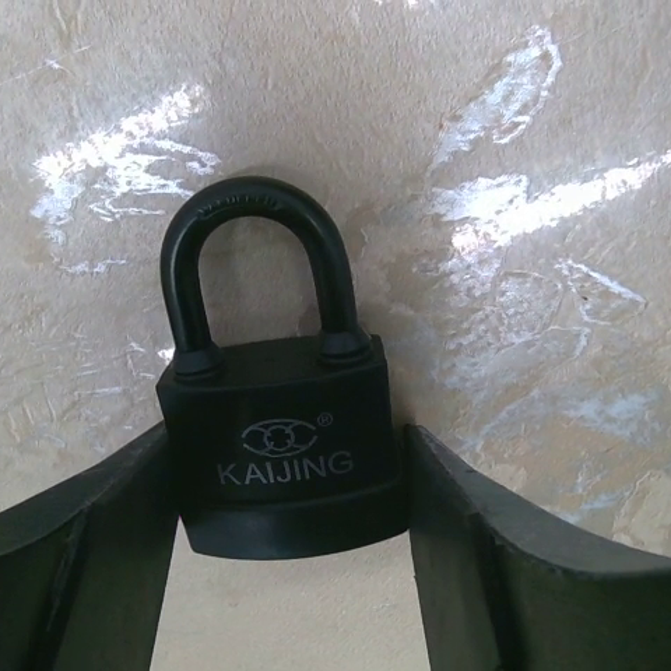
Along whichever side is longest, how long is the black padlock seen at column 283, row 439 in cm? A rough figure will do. About 9 cm
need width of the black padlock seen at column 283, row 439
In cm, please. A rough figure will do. About 5 cm
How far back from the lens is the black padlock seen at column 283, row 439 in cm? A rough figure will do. About 12 cm
